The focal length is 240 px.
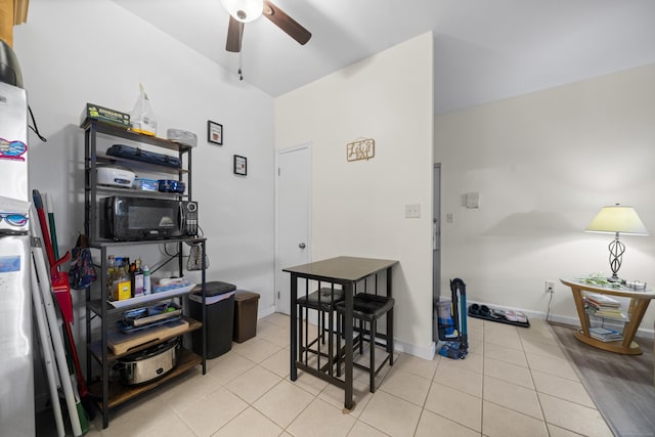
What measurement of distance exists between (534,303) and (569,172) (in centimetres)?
158

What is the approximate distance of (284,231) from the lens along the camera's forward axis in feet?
10.0

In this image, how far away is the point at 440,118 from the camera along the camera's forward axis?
3549mm

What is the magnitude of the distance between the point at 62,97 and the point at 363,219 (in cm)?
244

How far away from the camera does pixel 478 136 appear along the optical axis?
3240 millimetres

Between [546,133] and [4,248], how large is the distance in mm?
4495

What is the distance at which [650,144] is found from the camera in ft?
7.79

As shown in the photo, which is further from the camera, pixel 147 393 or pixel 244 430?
pixel 147 393

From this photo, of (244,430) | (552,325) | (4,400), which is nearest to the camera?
(4,400)

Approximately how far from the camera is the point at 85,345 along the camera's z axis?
5.40ft

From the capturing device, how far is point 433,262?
216 cm

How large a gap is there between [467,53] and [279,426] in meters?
3.36

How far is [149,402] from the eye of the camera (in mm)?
1550

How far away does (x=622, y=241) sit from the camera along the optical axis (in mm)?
2479

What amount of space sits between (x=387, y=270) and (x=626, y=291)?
6.74ft

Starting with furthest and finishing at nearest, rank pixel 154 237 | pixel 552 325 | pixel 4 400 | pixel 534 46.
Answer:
pixel 552 325 → pixel 534 46 → pixel 154 237 → pixel 4 400

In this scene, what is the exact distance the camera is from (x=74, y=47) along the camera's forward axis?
5.34 ft

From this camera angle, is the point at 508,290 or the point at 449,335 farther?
the point at 508,290

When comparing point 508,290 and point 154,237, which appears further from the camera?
point 508,290

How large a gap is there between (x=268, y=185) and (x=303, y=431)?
2422 mm

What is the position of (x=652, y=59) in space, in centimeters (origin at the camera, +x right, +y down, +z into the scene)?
(315, -154, 231)

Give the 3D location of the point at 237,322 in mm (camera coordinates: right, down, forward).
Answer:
(-872, 1017, 2318)

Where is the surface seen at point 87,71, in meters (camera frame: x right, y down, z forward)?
(-1.70, -1.04, 1.68)
